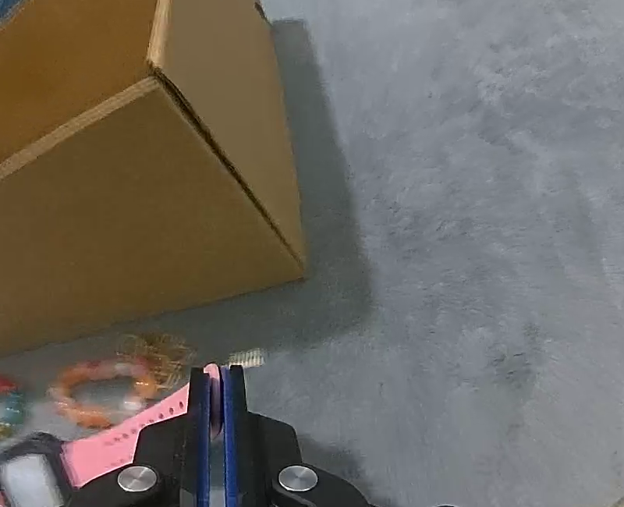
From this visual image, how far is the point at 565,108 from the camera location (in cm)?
18.7

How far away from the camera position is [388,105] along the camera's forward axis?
0.733 ft

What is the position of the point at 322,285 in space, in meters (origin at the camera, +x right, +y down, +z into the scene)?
(0.004, 0.012, 0.185)

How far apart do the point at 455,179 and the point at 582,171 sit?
0.179 feet

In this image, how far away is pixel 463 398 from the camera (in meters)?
0.145

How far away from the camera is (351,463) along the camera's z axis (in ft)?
0.480

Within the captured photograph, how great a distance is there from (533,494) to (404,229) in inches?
4.24

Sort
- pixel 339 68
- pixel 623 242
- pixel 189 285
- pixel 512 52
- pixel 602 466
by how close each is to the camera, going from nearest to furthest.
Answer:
pixel 602 466 < pixel 623 242 < pixel 189 285 < pixel 512 52 < pixel 339 68

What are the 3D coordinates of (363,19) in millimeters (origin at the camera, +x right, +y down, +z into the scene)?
(36, -140, 266)

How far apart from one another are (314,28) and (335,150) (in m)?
0.110

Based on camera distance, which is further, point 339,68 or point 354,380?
point 339,68

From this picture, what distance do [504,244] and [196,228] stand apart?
0.360 feet

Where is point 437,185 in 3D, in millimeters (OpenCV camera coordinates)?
(52, -28, 191)

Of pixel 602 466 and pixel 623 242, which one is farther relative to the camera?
pixel 623 242

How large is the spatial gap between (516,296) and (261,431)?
0.345 feet

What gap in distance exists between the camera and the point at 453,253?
0.565 ft

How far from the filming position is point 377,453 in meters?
0.145

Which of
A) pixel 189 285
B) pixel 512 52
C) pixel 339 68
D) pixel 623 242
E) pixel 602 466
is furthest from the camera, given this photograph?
pixel 339 68

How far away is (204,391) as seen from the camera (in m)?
0.105

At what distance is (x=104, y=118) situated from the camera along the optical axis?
11.1cm

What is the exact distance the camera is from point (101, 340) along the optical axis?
211 millimetres

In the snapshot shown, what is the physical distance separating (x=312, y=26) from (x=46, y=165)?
0.703ft
